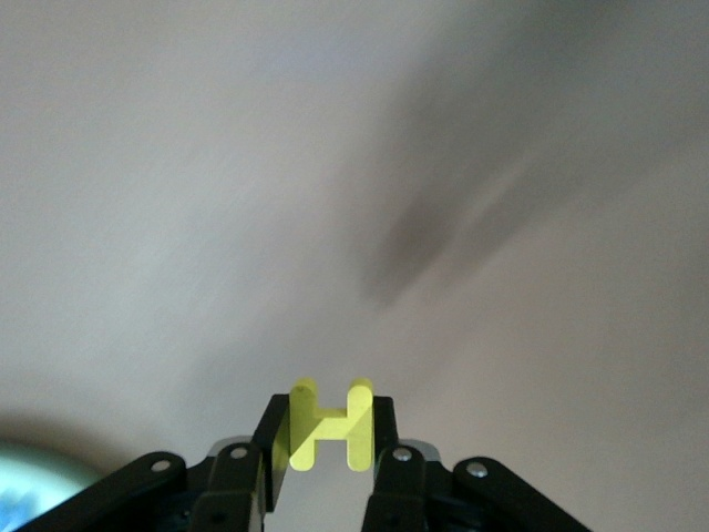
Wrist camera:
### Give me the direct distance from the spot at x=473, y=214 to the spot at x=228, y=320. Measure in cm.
14.2 cm

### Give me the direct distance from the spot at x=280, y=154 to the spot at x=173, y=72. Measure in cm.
5.7 cm

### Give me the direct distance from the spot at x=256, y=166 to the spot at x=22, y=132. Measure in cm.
10.9 cm

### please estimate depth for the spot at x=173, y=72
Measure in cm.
18.6 cm

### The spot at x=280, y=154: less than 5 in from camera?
no

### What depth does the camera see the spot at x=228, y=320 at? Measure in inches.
9.3 in

